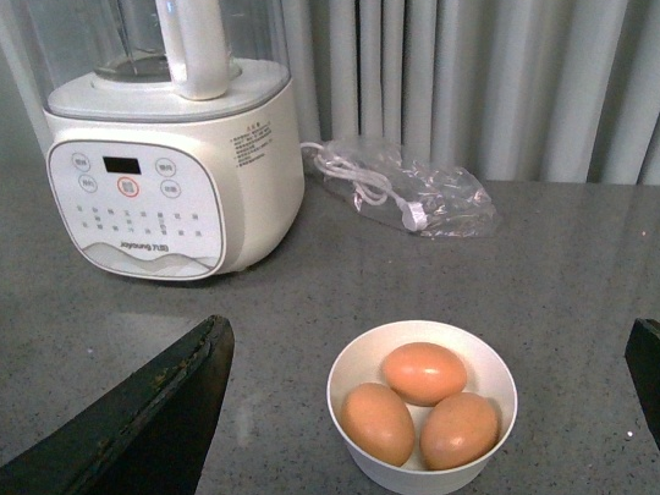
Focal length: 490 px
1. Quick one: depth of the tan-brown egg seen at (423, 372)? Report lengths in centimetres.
It's about 32.0cm away.
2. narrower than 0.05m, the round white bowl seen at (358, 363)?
No
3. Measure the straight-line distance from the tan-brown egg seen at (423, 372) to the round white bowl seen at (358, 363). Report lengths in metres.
My estimate is 0.046m.
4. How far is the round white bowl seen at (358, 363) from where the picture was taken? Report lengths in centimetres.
Roughly 33.7cm from the viewpoint.
